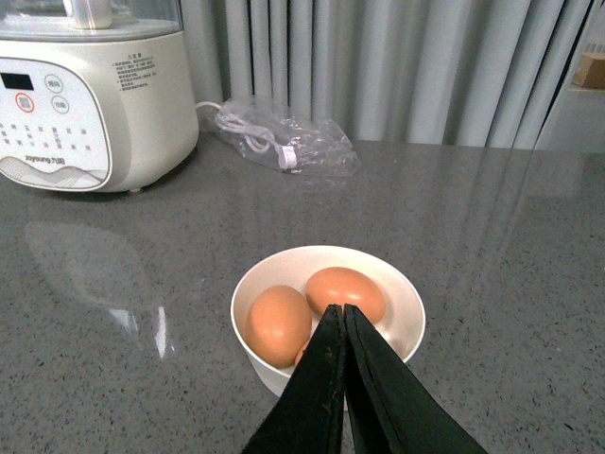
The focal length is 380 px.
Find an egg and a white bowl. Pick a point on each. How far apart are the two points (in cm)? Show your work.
Egg: pixel (341, 286), depth ≈ 25.4 cm
White bowl: pixel (290, 267), depth ≈ 27.6 cm
Difference in the image plane ≈ 3.7 cm
Depth difference = 27.6 - 25.4 = 2.2 cm
Distance = √(difference in the image plane² + depth difference²) = √(3.7² + 2.2²) = 4.3 cm
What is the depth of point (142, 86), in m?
0.39
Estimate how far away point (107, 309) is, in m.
0.29
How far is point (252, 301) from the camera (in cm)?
24.8
